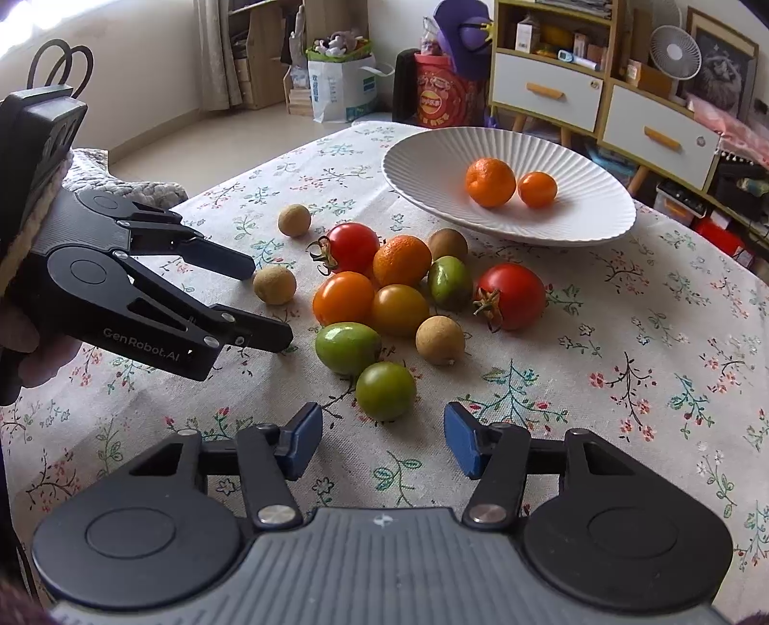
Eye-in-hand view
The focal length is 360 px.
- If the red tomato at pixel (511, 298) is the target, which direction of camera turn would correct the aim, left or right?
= right
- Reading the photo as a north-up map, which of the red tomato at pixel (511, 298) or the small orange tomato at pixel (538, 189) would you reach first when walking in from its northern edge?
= the small orange tomato
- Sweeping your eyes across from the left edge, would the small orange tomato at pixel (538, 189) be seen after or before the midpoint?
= after
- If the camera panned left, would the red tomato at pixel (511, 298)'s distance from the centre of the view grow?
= yes
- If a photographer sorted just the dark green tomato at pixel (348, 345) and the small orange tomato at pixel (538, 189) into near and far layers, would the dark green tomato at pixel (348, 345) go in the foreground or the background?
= the foreground
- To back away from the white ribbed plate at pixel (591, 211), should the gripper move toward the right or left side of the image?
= left
